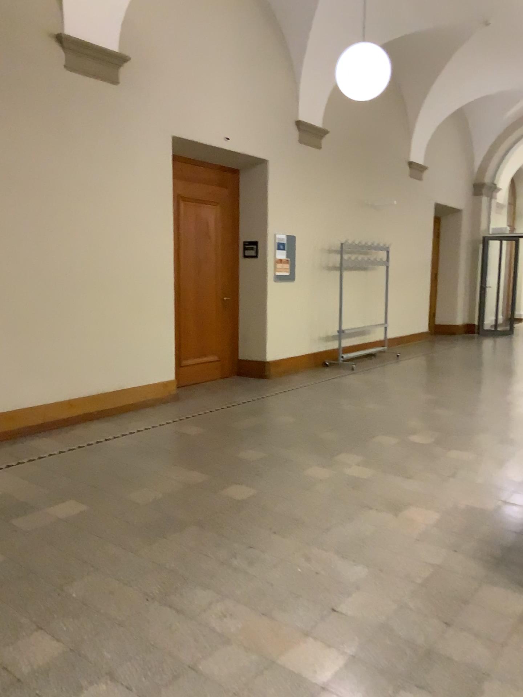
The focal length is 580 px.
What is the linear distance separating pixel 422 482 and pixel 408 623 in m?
1.54

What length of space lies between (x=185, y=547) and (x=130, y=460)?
4.49 feet

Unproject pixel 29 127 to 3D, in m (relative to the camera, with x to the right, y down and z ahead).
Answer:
(-1.85, -1.71, 4.63)

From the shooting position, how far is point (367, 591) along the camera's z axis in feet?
7.95

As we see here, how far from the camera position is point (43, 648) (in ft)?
6.69

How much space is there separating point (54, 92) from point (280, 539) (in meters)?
4.00

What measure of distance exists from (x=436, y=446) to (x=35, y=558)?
2.90m

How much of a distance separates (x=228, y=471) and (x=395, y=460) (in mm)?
1175

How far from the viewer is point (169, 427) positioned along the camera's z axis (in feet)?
16.0

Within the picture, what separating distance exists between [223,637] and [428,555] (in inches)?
43.8

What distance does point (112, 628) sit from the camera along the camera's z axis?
216cm

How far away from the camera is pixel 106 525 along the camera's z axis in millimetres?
3006

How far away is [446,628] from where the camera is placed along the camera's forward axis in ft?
7.11

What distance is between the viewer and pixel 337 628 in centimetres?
217

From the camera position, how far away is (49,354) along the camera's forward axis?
16.0 feet

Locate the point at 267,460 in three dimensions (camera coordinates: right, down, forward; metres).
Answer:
(0.05, 0.84, 4.06)

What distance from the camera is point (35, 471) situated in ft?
12.5

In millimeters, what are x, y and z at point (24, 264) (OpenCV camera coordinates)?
(-1916, -624, 4695)
